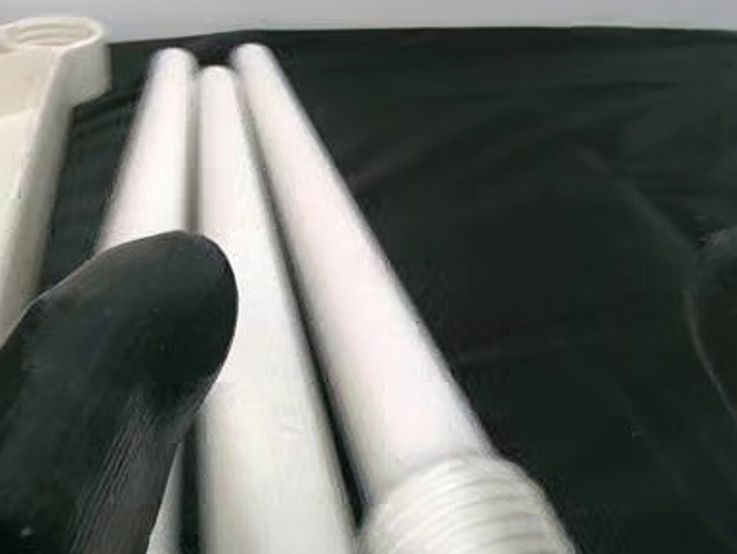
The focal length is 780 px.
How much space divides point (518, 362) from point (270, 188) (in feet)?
0.47

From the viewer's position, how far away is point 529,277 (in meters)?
0.32

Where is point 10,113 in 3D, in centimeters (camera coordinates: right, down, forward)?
(-17.7, -8.1, 38.5)

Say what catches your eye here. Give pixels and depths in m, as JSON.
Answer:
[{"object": "legs", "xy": [333, 325], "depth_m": 0.258}]

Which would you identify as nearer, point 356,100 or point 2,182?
point 2,182

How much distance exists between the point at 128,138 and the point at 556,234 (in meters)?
0.22

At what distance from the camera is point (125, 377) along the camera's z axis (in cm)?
7.0

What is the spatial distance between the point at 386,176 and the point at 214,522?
23.6 cm

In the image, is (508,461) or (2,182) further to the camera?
(2,182)

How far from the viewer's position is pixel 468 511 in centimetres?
17.2

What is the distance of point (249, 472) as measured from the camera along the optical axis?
0.657 ft

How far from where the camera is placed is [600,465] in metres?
0.23

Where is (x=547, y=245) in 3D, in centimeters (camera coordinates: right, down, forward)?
(8.0, -1.4, 34.5)

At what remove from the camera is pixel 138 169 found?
0.34 meters

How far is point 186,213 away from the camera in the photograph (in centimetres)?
32.4

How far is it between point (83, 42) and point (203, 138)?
4.40 inches

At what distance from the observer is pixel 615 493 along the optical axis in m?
0.22

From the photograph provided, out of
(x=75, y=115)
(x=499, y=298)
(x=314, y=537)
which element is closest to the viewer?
(x=314, y=537)
